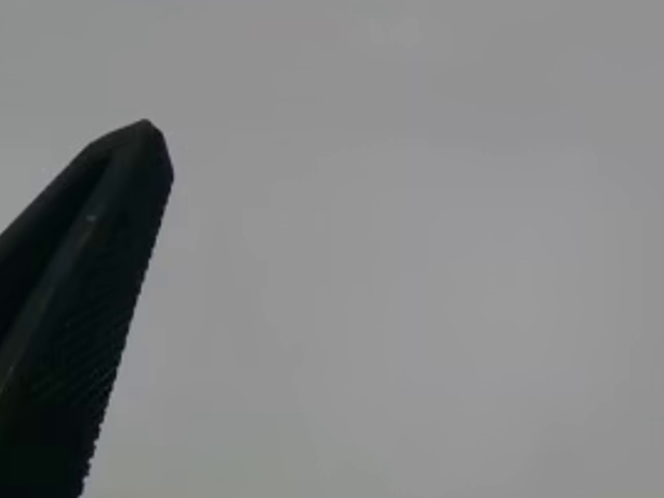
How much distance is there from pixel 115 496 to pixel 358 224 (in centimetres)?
12.3

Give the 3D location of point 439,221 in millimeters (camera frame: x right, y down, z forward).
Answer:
(41, -10, 300)

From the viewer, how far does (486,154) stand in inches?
12.77

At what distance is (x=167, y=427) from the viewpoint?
0.25 m

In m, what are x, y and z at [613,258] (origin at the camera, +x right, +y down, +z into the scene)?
(0.104, 0.004, 0.287)

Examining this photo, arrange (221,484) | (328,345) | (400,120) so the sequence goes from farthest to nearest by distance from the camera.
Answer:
1. (400,120)
2. (328,345)
3. (221,484)

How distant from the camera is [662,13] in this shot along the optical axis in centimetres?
39.5

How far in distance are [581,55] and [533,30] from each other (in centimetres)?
2.8

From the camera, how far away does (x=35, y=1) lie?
1.299 feet

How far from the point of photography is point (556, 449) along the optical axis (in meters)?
0.24

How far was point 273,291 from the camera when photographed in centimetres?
27.9

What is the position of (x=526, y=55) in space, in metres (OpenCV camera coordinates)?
(0.093, -0.092, 0.369)

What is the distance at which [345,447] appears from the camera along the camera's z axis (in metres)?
0.24

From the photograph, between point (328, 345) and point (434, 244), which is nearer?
point (328, 345)

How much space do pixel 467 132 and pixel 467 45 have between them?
0.06 m

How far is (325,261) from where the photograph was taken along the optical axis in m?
0.29

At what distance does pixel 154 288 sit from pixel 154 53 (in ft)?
0.45

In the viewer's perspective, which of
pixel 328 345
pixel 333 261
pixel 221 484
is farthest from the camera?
pixel 333 261

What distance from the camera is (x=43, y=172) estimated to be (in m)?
0.32

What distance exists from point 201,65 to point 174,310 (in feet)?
0.44

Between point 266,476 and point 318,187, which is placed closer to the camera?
point 266,476

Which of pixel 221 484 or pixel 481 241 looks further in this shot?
pixel 481 241

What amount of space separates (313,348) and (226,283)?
40mm
